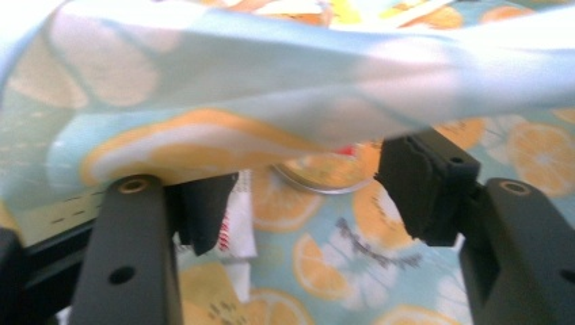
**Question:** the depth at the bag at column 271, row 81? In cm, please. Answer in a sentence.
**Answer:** It's roughly 7.0 cm from the lens.

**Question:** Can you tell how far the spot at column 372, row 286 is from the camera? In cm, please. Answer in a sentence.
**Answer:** I'd estimate 14.7 cm.

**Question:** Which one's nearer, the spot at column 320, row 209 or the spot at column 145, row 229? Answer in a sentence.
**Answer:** That's the spot at column 145, row 229.

